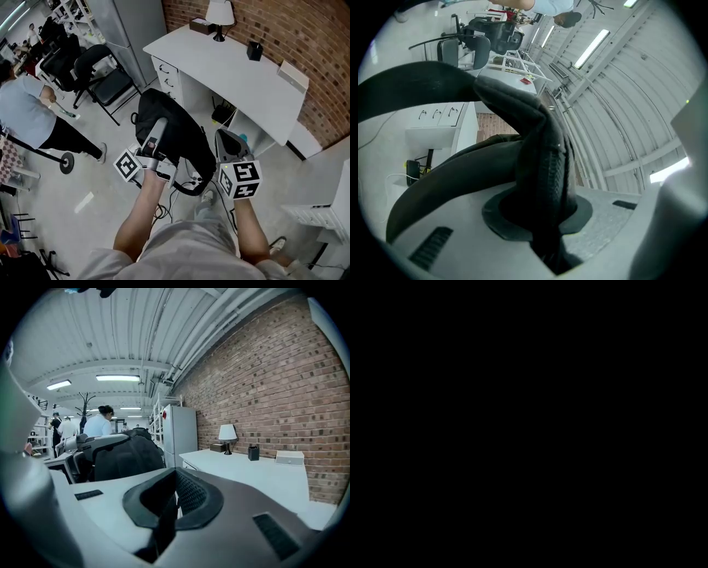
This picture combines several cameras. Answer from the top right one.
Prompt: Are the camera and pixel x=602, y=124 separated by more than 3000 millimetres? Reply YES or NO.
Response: NO

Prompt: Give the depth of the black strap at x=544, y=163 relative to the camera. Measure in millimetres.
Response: 63 millimetres

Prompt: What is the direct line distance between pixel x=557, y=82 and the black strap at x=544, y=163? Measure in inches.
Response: 109.3 inches

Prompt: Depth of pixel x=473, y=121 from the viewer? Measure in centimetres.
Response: 82.2 centimetres

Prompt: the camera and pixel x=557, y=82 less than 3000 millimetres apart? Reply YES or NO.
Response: YES

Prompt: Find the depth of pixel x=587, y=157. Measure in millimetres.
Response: 1400 millimetres

